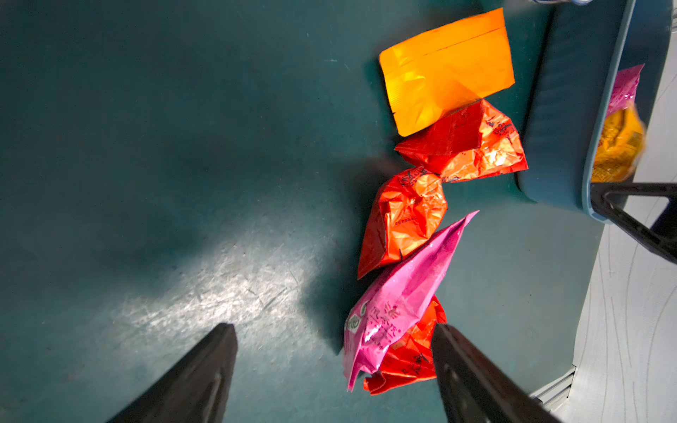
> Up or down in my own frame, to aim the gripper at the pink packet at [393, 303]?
down
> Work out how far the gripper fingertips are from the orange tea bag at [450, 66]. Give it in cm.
17.8
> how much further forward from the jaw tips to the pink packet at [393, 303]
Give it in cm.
4.6
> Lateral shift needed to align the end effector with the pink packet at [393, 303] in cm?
right 3.6
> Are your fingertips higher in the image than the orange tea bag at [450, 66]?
no
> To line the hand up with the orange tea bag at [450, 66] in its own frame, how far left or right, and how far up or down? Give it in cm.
right 8.0, then up 9.5
